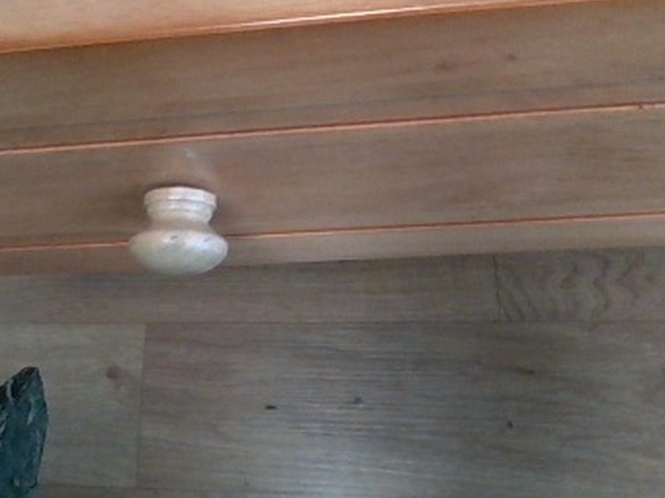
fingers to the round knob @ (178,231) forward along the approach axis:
87 millimetres
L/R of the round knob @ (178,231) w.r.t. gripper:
left
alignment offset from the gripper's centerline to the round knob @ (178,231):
35 millimetres to the left, 29 millimetres down
